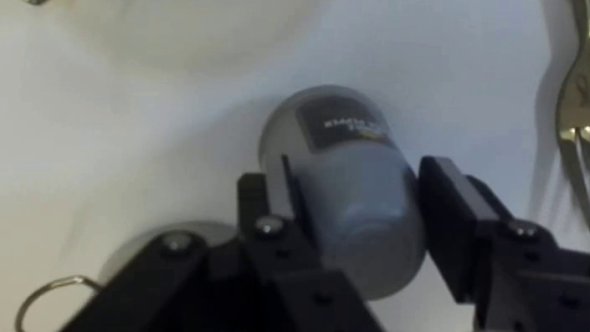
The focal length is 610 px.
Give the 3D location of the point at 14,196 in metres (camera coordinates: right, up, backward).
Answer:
(-0.104, -0.012, -0.221)

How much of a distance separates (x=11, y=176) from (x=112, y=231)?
4.2 cm

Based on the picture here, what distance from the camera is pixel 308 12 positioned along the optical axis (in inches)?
7.91

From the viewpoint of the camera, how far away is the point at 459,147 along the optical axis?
0.731ft

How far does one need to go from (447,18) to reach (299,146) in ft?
0.237

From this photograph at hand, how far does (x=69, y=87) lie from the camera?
0.206 meters

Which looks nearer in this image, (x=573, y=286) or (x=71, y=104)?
(x=573, y=286)

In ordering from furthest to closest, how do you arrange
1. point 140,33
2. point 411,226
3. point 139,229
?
point 139,229 → point 140,33 → point 411,226

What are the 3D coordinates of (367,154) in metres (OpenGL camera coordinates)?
(0.018, 0.003, -0.160)

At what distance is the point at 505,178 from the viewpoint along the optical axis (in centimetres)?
22.8

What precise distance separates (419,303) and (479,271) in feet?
0.361

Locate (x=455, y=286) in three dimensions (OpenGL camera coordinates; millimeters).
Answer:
(38, -28, -151)

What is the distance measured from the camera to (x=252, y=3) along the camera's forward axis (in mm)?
199

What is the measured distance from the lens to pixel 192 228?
22.6cm

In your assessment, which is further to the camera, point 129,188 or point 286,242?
point 129,188

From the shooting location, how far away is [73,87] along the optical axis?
0.206 metres

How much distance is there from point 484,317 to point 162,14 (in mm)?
133

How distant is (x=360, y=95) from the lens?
20.8 centimetres

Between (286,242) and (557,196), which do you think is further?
(557,196)

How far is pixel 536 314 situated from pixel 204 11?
0.460 feet

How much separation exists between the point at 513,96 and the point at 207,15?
0.354ft

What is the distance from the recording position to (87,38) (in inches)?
7.88

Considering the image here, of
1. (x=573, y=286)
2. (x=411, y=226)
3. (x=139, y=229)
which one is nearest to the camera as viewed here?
(x=573, y=286)
